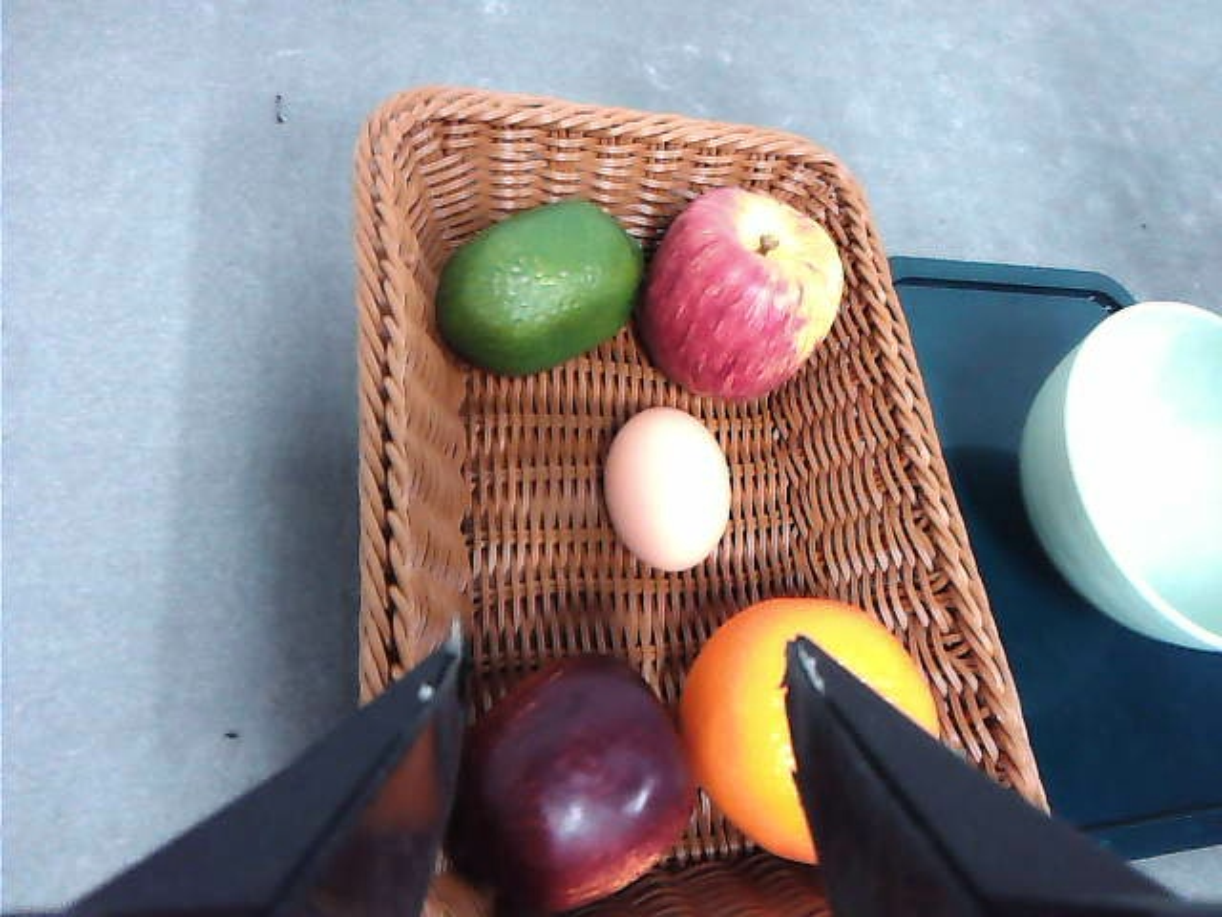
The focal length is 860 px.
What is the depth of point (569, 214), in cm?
30.4
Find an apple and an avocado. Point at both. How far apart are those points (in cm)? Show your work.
Apple: pixel (745, 287), depth ≈ 29.5 cm
Avocado: pixel (541, 287), depth ≈ 29.2 cm
Offset in the image plane ≈ 6.9 cm
Depth offset = 29.5 - 29.2 = 0.3 cm
Total distance = √(offset in the image plane² + depth offset²) = √(6.9² + 0.3²) = 6.9 cm
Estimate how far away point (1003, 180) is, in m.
0.485
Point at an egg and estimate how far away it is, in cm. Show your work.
Pixel: (669, 472)
Edge pixels: (667, 407), (667, 570)
Apparent size = 570 - 407 = 163 px
True size ≈ 5.8 cm
Distance = focal length × true size / apparent size = 860 × 5.8 / 163 = 30.6 cm
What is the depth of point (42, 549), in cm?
27.5
